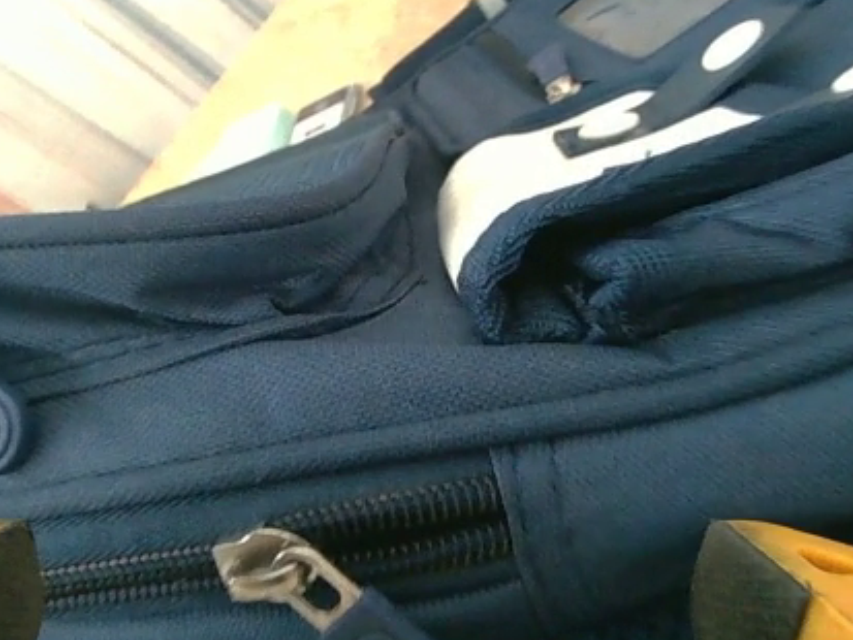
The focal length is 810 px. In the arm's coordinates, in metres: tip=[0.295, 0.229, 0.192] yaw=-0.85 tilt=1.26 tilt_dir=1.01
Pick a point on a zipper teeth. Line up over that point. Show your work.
Zipper teeth: pixel (443, 527)
Going straight down, the gripper lands at: (461, 608)
Error right in the image ≈ 0.002 m
Error up in the image ≈ 0.009 m
Image right, in the arm's axes = (cos(yaw), sin(yaw)) = (cos(-0.85), sin(-0.85)) = (0.660, -0.751)
Image up, in the arm's axes = (-sin(yaw), cos(yaw)) = (0.751, 0.660)
Move = error right · image right + error up · image up = 0.002 · (0.660, -0.751) + 0.009 · (0.751, 0.660) = (0.008, 0.004) m
Goal = tip + move = (0.295, 0.229) + (0.008, 0.004) = (0.303, 0.233) m
Distance to move = √(0.008² + 0.004²) = 0.009 m
Already lined up (within 0.02 m)? 0.009 < 0.02, so yes
